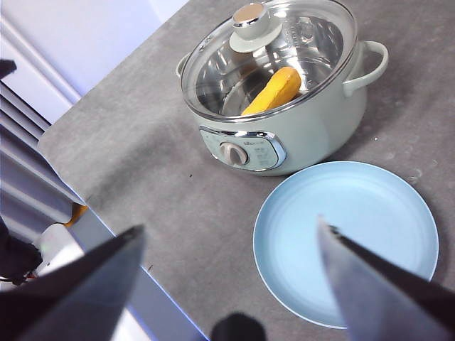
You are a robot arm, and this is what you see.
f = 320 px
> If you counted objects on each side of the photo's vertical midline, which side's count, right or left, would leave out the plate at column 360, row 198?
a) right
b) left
b
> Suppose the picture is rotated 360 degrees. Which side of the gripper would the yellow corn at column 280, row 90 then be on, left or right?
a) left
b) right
b
